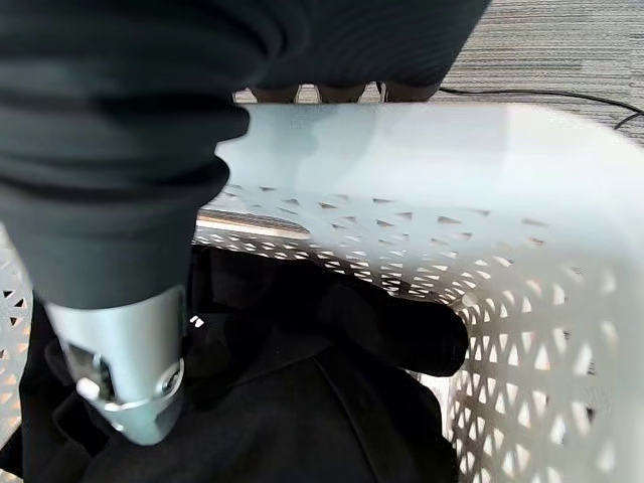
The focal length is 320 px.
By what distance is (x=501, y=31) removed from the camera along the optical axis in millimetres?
612

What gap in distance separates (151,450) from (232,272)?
0.392ft

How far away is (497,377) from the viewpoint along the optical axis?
0.495 feet

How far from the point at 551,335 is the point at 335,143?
0.316ft

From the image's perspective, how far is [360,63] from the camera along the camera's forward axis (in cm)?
8.0

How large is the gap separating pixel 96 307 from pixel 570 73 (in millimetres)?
796

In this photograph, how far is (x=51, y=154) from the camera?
0.146 ft

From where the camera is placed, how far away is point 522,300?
123 millimetres

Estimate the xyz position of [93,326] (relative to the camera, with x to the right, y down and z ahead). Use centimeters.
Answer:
(-4.2, 1.4, 6.2)

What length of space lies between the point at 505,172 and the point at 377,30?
0.043 meters

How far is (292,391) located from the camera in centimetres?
13.0

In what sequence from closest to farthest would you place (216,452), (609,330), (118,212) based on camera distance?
1. (118,212)
2. (609,330)
3. (216,452)

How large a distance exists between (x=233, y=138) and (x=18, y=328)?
0.795ft

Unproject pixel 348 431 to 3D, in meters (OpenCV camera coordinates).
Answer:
(0.016, 0.067, 0.122)

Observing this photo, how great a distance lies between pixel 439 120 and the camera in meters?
0.077

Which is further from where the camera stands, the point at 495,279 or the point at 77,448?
the point at 77,448

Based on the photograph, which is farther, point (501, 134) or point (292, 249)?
point (292, 249)

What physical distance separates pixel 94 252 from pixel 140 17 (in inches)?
1.43

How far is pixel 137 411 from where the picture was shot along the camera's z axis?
0.075 meters

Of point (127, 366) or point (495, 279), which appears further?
point (495, 279)

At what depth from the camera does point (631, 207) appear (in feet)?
0.230

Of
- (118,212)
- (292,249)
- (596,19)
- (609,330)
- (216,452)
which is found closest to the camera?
(118,212)

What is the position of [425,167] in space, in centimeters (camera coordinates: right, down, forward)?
(3.0, -2.2, 8.0)
